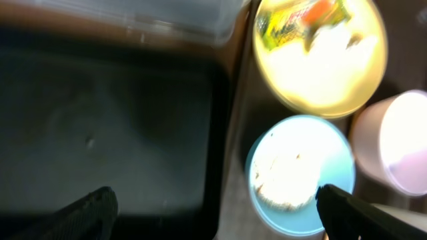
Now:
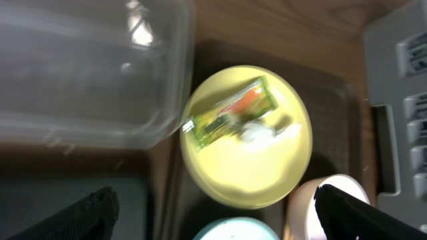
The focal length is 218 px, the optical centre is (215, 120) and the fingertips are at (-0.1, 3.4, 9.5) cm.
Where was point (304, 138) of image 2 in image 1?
[378, 56]
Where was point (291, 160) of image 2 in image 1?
[362, 79]
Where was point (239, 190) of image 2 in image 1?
[305, 100]
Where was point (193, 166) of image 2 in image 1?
[263, 69]
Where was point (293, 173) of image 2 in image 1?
[362, 91]
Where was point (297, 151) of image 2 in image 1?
[369, 69]
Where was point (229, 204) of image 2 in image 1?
[296, 108]
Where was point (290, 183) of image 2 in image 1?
[359, 99]
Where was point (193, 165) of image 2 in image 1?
[263, 68]
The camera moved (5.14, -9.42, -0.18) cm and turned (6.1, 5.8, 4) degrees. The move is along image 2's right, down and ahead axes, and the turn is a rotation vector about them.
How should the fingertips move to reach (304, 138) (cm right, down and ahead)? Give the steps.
Match in image 1: (378, 56)
Lens distortion: small
Without the rotation = (378, 56) rotated by (-6.1, -5.8, -4) degrees = (339, 74)
Shift in y = 74 - 138 = -64 px
Pixels from centre = 74 - 120 = -46 px
Depth = (focal length * move down - pixels from centre * move ahead) / shift = (218 * (-9.42) - (-46) * (-0.18)) / (-64) = (-2053.56 - 8.28) / (-64) = -2061.84 / (-64) = 32.2 cm
Right of the camera: about 13.3 cm
Down from the camera: about 2.7 cm
From the fingertips = (right, down, depth) - fingertips = (13.3, 2.7, 32.2) - (-0.1, 3.4, 9.5) = (13.4, -0.7, 22.7) cm
If I closed now, would that point be between the fingertips? no
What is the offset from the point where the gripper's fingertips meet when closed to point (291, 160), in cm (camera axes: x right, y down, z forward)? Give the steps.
Match in image 1: (362, 79)
Lens distortion: small
Without the rotation = (362, 79) rotated by (-6.1, -5.8, -4) degrees = (328, 96)
Shift in y = 96 - 160 = -64 px
Pixels from centre = 96 - 120 = -24 px
Depth = (focal length * move down - pixels from centre * move ahead) / shift = (218 * (-9.42) - (-24) * (-0.18)) / (-64) = (-2053.56 - 4.32) / (-64) = -2057.88 / (-64) = 32.2 cm
Right of the camera = (x - centre x) * depth / focal length = (291 - 215) * 32.2 / 218 = 11.2 cm
Down from the camera = (y - centre y) * depth / focal length = (160 - 120) * 32.2 / 218 = 5.9 cm
From the fingertips = (right, down, depth) - fingertips = (11.2, 5.9, 32.2) - (-0.1, 3.4, 9.5) = (11.3, 2.5, 22.7) cm
If I closed now, would that point be between the fingertips? no
